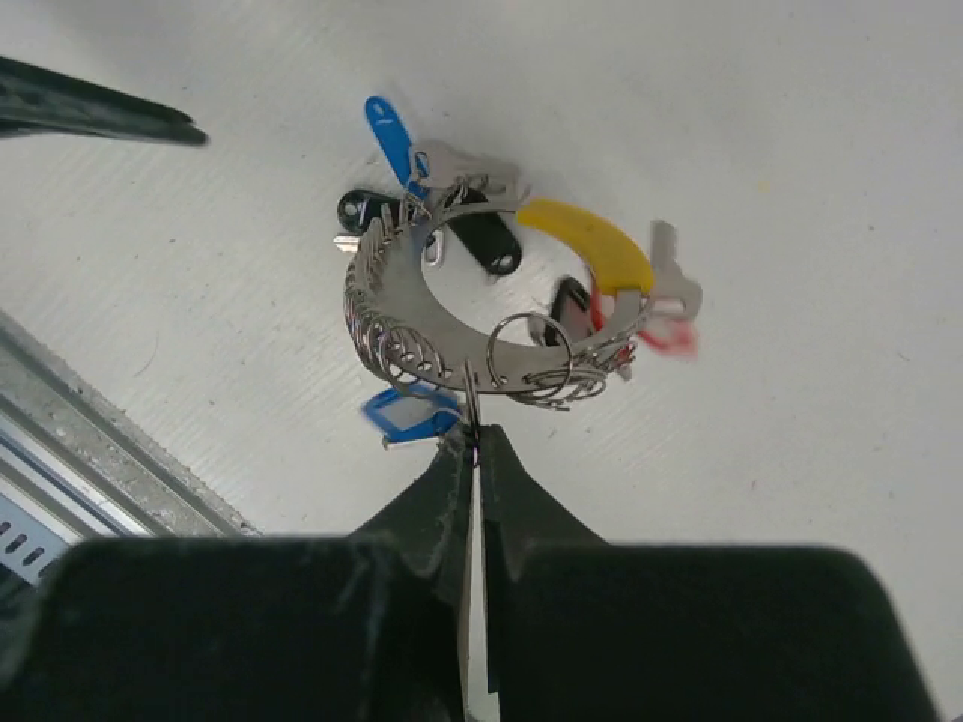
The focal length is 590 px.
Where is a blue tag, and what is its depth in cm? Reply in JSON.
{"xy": [385, 124], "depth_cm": 26.7}
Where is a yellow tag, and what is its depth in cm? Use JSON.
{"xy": [620, 266], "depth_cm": 18.1}
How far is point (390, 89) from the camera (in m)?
0.264
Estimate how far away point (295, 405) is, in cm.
31.2
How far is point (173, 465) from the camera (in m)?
0.322
